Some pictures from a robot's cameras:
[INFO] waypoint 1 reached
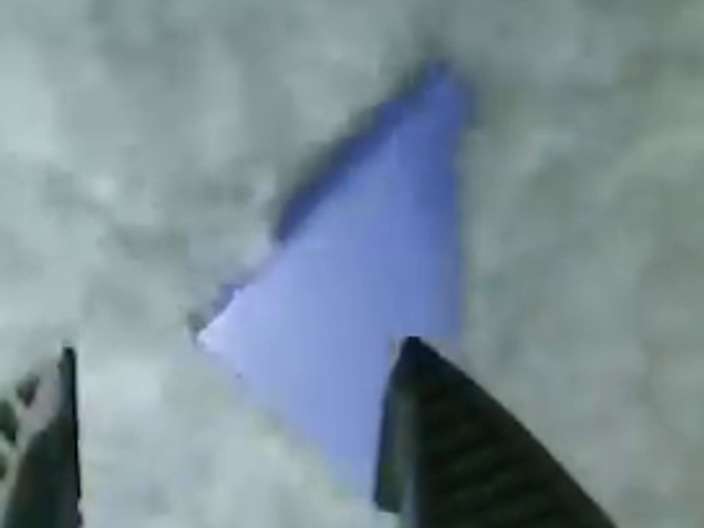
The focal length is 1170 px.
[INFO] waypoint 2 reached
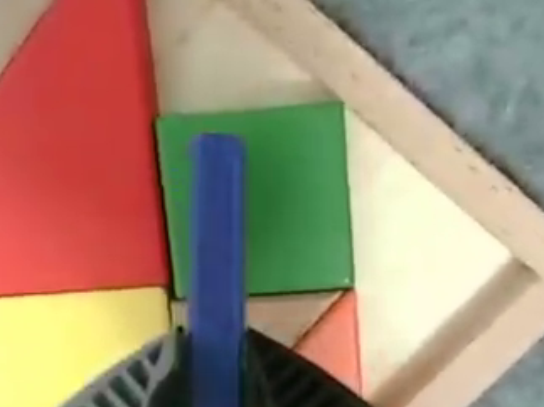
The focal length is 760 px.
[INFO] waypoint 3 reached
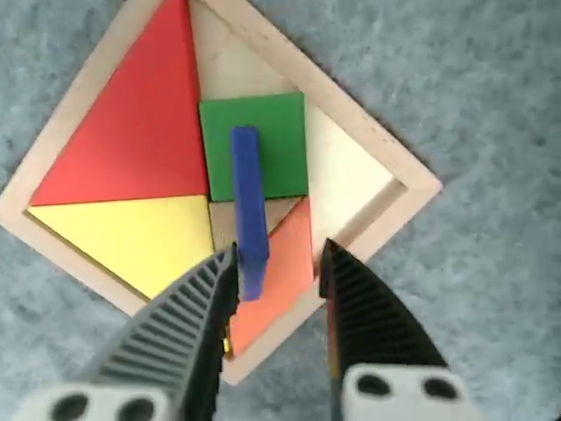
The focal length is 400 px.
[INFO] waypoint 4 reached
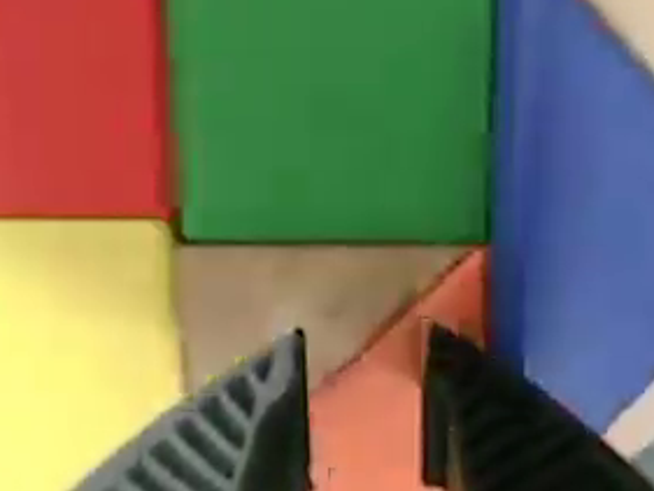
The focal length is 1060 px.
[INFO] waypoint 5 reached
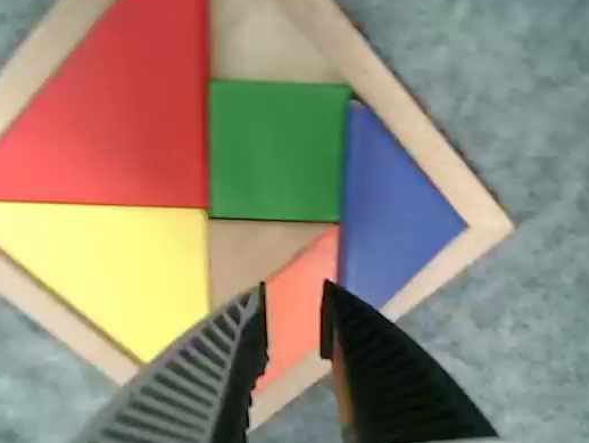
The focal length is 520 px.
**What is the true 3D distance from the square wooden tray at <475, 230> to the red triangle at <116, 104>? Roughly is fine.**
About 98 mm.

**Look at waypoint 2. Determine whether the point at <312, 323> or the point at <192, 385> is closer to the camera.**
The point at <192, 385>.

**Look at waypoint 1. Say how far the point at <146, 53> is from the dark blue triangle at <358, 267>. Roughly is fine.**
About 37 mm.

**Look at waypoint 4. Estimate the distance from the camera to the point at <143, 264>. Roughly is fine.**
About 124 mm.

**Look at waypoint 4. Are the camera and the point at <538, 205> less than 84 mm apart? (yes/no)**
No.

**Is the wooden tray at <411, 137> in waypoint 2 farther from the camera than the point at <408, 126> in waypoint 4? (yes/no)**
Yes.

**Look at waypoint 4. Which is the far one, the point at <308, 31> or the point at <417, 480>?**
The point at <417, 480>.

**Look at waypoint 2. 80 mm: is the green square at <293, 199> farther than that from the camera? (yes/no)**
Yes.

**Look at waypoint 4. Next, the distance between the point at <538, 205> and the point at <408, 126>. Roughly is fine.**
About 17 mm.

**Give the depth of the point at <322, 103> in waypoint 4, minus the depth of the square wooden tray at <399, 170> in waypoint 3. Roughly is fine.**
-22 mm.

